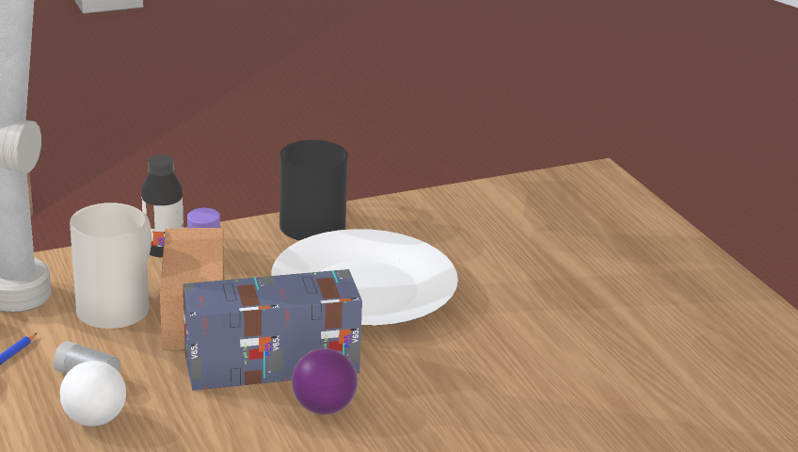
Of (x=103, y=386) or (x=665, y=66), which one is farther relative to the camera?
(x=665, y=66)

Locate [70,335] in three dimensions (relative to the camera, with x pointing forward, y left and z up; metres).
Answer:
(1.562, 0.358, -0.119)

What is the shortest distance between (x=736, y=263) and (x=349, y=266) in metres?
0.479

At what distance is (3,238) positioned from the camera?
1.565 metres

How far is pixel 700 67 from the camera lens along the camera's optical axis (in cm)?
426.8

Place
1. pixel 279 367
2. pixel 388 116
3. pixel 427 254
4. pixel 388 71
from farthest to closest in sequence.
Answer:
pixel 388 71 > pixel 388 116 > pixel 427 254 > pixel 279 367

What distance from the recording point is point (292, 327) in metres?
1.474

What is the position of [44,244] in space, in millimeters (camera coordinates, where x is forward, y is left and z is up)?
(3179, 786, -41)

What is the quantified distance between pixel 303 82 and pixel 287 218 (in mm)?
2307

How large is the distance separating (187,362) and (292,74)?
263.2cm

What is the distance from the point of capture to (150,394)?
4.838 ft

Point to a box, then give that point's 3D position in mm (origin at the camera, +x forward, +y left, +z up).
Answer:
(267, 326), at (1467, 134, -103)

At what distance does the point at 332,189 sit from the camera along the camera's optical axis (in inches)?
68.52

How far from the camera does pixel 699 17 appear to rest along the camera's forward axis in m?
4.644

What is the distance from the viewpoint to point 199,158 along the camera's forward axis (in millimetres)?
3585

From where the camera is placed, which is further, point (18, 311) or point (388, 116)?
point (388, 116)

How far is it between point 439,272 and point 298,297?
0.842 feet

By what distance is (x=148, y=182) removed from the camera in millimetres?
1682
